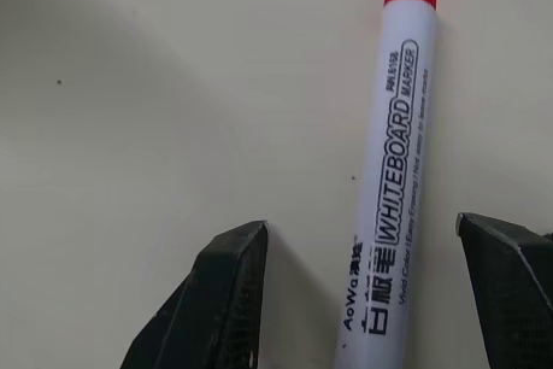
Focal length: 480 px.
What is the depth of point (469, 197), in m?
0.122
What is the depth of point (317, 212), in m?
0.116
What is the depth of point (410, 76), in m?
0.113
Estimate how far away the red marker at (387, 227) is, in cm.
10.6
